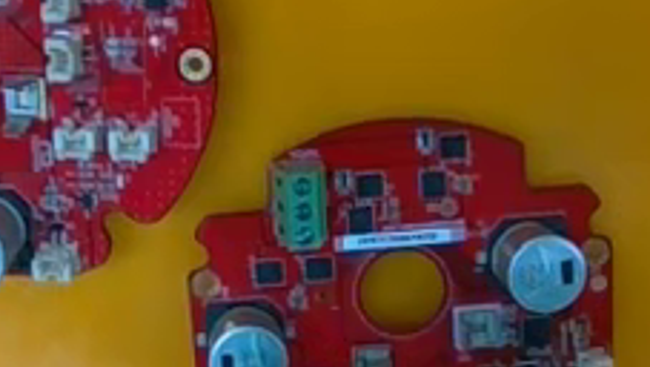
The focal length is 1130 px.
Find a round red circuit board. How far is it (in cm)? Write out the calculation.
Location: (282, 325)
Endpoints: (193, 321), (611, 321)
Apparent size = 611 - 193 = 418 px
True size ≈ 9.1 cm
Distance = focal length · true size / apparent size = 1130 · 9.1 / 418 = 24.6 cm
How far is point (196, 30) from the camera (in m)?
0.21
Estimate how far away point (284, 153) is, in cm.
23.7
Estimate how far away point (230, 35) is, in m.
0.23
